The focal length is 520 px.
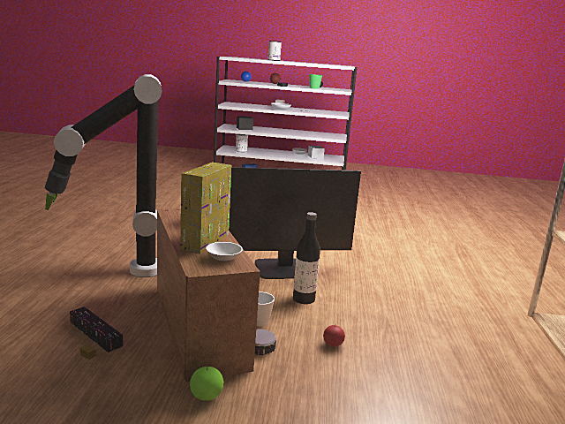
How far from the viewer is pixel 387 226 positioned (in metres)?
2.545

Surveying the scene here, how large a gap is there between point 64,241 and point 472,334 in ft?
5.095

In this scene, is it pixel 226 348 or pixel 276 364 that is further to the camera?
pixel 276 364

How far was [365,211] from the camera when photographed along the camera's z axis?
9.069 ft

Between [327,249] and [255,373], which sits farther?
[327,249]

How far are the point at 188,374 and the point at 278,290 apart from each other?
581mm

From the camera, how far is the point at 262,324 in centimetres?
154.3

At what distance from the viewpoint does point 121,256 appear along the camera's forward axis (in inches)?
77.22

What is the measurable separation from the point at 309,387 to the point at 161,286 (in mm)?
597

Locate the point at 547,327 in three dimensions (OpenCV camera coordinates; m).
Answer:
(0.844, 0.367, 1.642)

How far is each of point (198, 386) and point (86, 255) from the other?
975 millimetres

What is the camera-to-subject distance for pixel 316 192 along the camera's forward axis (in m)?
1.881

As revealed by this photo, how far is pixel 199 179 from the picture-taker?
1.262m

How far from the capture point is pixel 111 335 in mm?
1373

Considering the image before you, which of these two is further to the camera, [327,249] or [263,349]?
[327,249]

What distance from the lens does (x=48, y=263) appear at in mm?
1855

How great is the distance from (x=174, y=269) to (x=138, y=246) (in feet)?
1.641

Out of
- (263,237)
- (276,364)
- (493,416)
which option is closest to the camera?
(493,416)

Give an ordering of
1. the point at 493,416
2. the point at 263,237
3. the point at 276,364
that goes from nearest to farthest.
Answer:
the point at 493,416, the point at 276,364, the point at 263,237

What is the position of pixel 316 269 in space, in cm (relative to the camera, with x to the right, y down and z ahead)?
(11.1, 18.8, 167.9)

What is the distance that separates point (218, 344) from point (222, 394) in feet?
0.384

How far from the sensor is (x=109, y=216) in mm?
2384

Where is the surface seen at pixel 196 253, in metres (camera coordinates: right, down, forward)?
(-0.220, 0.105, 1.321)
